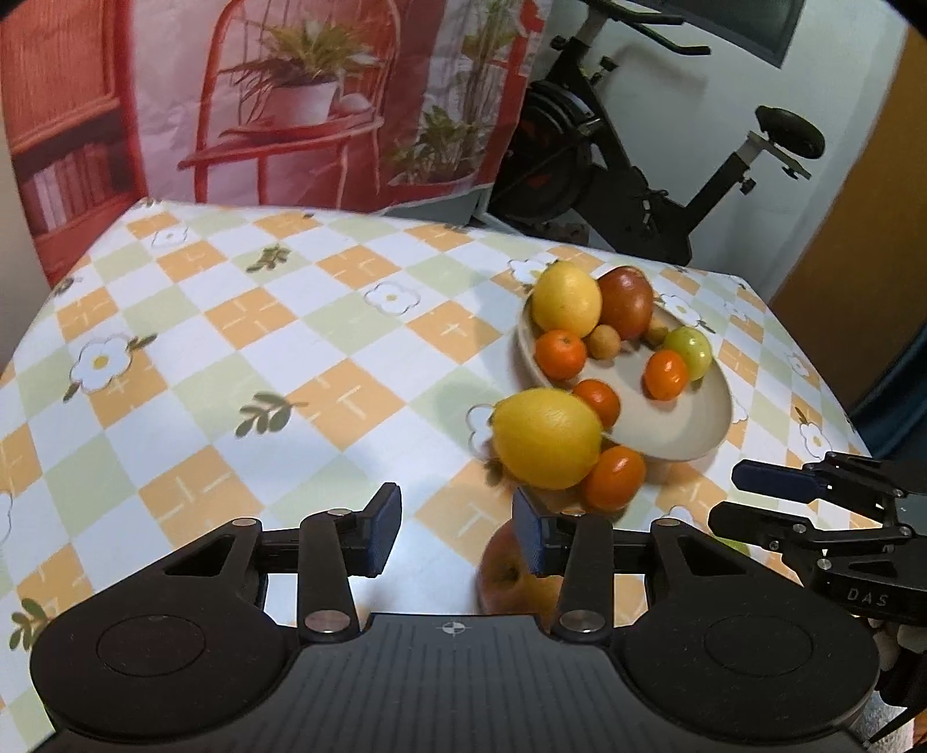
Going from the yellow fruit at (565, 296) to the green fruit at (687, 341), what are the camera-frame left/right, up/down and forward/back distances?
right by 11.4 centimetres; down by 2.8 centimetres; forward by 1.7 centimetres
Relative to the lemon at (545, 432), is the green fruit at (687, 341) farther from or closer to the camera?
farther
Left or right: which way does the green fruit at (687, 341) travel to reach the lemon in this shot?
left
The yellow fruit at (565, 296) is the goal: which vertical direction on screen gets the lemon there?
up
Tell me the move, in the camera's own directions (left/right, up/down, forward/back), that brings the orange at (597, 393) to where the green fruit at (687, 341) is.
right by 10.3 centimetres; up by 4.4 centimetres; forward by 5.2 centimetres
